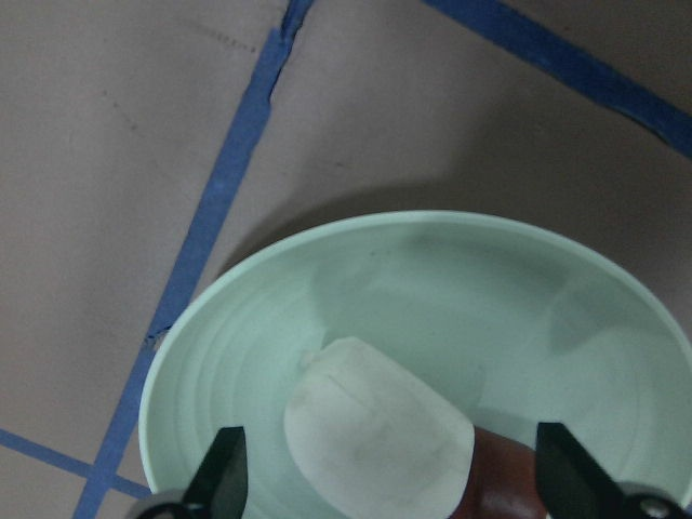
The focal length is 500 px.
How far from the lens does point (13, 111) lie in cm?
16.0

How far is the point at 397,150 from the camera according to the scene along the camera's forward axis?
6.24 inches

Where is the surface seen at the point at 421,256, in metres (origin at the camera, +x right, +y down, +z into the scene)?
(0.024, -0.002, 0.166)

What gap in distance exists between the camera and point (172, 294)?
0.606 ft

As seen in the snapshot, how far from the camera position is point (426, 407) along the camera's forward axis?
0.536 ft

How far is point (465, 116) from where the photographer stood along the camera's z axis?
15.3 cm

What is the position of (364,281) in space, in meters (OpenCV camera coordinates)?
(0.005, 0.007, 0.172)

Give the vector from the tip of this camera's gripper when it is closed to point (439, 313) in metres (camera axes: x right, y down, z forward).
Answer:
(0.020, -0.039, 0.018)

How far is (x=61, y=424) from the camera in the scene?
0.705 ft

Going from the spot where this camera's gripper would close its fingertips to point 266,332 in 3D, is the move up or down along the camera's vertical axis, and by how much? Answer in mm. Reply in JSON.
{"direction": "up", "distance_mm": 32}

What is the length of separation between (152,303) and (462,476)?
0.123 m

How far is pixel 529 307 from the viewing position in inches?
6.83

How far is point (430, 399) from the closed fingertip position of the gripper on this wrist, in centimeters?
2.0

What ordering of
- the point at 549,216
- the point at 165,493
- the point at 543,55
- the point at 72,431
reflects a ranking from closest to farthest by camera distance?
the point at 543,55
the point at 549,216
the point at 165,493
the point at 72,431

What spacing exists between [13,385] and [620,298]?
232mm

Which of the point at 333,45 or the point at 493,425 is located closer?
the point at 333,45

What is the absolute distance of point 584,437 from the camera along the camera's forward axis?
0.196 metres

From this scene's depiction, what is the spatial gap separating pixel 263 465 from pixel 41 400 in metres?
0.097

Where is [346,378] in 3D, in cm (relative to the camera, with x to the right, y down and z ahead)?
(-0.1, 3.7, 15.8)

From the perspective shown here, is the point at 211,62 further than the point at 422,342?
No

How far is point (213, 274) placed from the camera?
181mm

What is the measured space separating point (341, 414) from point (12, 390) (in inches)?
5.86

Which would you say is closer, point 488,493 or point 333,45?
point 333,45

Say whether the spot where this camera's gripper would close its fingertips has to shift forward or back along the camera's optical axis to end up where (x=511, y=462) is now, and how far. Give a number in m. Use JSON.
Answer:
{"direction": "forward", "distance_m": 0.019}

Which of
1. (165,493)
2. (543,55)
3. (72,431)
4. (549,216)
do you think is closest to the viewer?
(543,55)

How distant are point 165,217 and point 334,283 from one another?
6.2cm

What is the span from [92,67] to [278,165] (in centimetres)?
6.3
